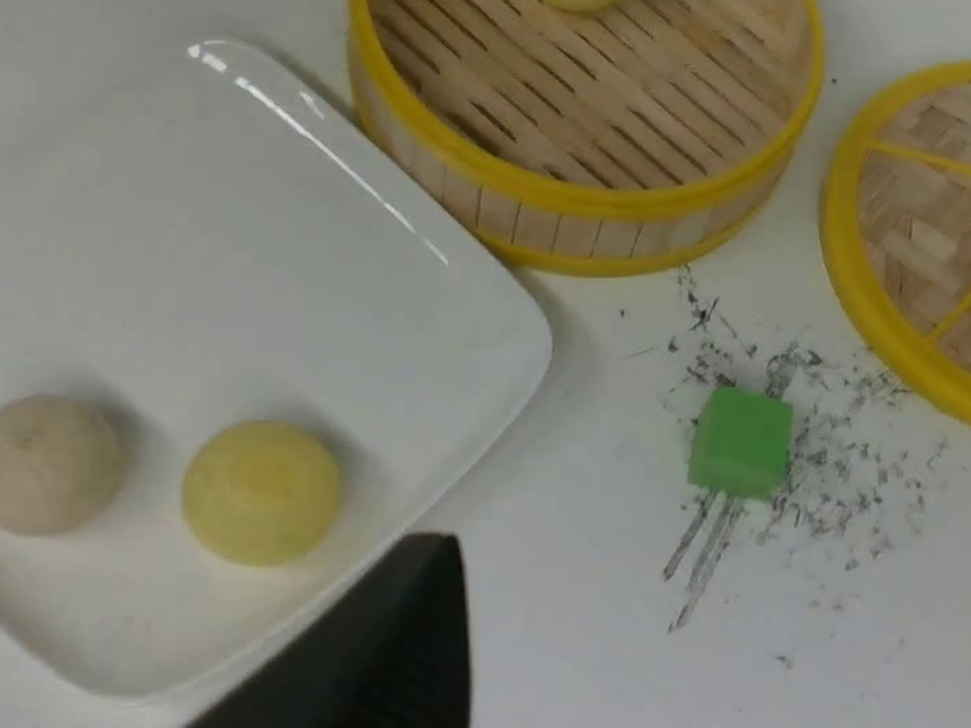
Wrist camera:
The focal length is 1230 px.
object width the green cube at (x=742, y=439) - 3.8 centimetres
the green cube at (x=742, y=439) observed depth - 48.1 centimetres
